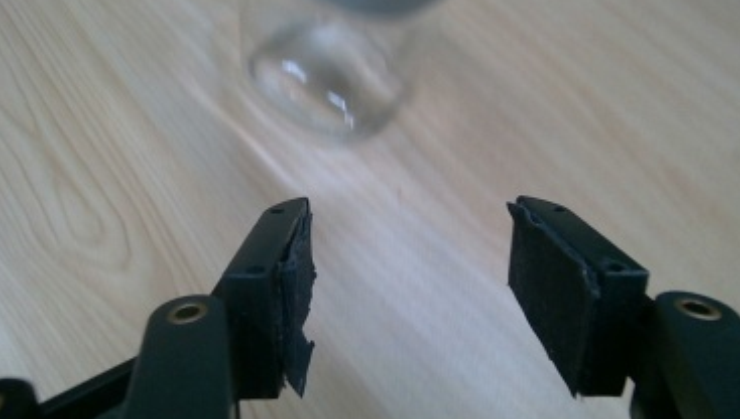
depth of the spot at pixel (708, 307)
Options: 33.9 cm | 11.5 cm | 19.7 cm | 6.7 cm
6.7 cm
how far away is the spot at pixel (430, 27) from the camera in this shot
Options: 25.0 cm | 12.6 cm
25.0 cm
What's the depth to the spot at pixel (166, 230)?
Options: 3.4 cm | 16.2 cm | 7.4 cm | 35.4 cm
16.2 cm
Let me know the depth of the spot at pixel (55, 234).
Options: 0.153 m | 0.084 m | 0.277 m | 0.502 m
0.153 m
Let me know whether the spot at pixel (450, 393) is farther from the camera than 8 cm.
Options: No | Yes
Yes
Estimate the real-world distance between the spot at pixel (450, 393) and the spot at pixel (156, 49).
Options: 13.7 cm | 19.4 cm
19.4 cm
